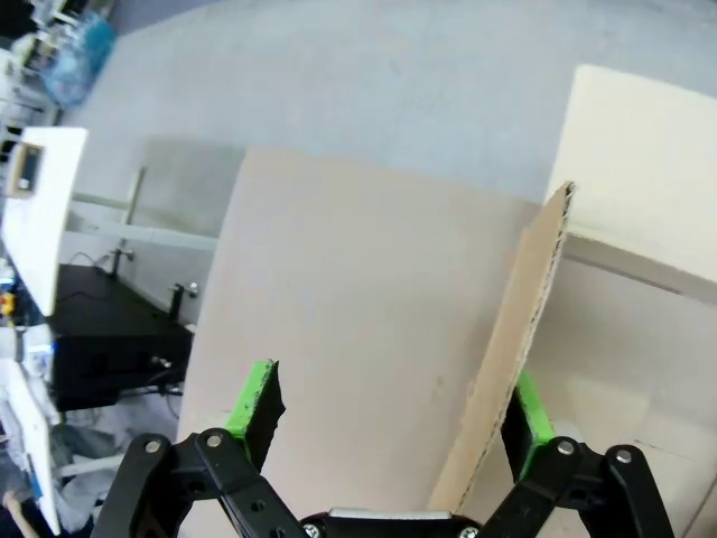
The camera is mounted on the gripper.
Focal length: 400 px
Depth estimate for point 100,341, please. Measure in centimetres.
117.1 centimetres
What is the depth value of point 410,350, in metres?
0.352 metres
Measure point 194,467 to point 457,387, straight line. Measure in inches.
10.8 inches
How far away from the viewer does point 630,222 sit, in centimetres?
26.6 centimetres
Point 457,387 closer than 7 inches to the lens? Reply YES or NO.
NO
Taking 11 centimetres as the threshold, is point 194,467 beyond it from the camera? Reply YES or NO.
NO
